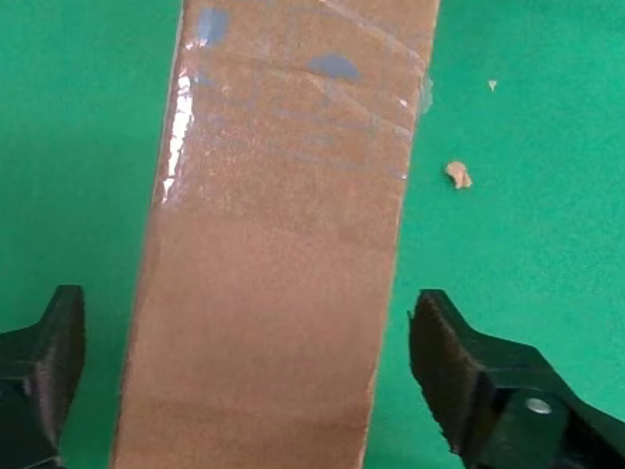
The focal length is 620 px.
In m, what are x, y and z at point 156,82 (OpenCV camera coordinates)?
(-0.088, -0.085, 0.343)

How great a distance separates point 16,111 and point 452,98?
24.7cm

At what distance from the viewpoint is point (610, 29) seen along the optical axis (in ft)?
1.267

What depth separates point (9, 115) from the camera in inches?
13.11

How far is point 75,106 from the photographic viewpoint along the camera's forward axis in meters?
0.338

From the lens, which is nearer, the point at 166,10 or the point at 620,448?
the point at 620,448

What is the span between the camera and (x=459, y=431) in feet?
0.429

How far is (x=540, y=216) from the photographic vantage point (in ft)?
1.220

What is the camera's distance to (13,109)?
1.095 feet

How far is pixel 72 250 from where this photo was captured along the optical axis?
1.080 feet

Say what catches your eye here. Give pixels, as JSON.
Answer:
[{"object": "cardboard box", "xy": [281, 233]}]

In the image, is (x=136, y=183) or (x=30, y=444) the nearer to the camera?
(x=30, y=444)

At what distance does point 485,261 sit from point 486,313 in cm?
2.9

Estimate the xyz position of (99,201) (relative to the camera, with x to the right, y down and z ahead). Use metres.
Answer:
(-0.119, -0.019, 0.333)

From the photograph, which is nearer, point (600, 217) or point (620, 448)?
point (620, 448)

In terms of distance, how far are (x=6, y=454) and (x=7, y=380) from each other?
21 mm

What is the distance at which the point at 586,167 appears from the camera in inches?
14.86

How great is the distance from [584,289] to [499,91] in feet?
0.398
